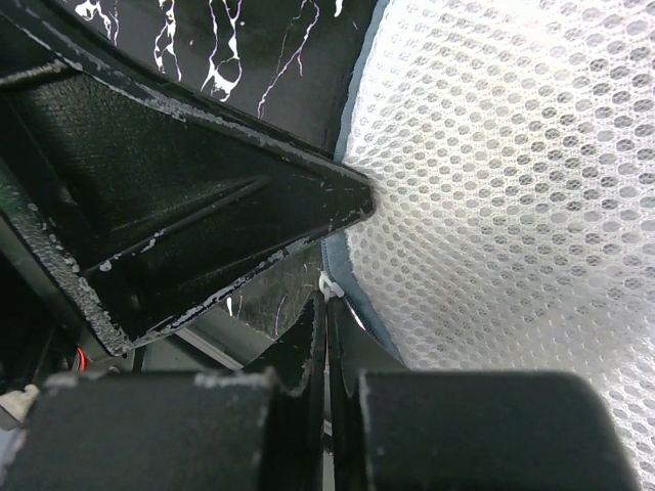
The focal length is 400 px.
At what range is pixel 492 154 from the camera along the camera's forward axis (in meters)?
0.098

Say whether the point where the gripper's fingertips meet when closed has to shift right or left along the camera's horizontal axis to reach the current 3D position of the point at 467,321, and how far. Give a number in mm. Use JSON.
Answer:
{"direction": "right", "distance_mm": 40}

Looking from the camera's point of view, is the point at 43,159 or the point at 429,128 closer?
the point at 43,159

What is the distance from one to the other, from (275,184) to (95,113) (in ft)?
0.147

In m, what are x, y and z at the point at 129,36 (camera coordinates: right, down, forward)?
(-0.133, -0.141, 0.261)

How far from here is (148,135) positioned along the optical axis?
91 millimetres

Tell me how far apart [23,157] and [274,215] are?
5.8cm

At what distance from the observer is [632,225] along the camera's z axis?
88 millimetres

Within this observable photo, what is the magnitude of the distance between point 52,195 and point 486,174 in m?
0.100

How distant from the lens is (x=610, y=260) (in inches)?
3.53

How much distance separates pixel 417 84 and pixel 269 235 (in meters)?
0.057

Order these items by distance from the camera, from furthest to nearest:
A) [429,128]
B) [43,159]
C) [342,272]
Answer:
[342,272]
[429,128]
[43,159]

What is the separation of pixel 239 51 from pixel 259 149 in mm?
147

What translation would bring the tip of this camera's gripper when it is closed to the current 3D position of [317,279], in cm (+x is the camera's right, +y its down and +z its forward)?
(-0.6, -0.4, 6.4)

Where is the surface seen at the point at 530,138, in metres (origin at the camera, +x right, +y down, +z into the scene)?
(0.047, -0.026, 0.093)

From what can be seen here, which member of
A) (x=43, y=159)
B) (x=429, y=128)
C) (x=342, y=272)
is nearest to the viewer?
(x=43, y=159)

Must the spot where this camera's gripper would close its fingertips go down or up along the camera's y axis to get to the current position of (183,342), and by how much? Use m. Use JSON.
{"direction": "down", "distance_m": 0.044}

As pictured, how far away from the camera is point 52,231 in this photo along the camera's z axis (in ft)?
0.274

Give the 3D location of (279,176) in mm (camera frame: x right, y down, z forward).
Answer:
(-14, -20, 110)

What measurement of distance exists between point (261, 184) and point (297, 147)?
15 millimetres

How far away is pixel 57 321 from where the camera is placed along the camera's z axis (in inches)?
3.60

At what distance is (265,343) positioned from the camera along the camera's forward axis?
0.239 m

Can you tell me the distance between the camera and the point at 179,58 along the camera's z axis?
0.243 m

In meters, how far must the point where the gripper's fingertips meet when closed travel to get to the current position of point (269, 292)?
0.088

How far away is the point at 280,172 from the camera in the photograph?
0.110 m

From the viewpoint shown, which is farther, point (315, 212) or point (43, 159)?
point (315, 212)
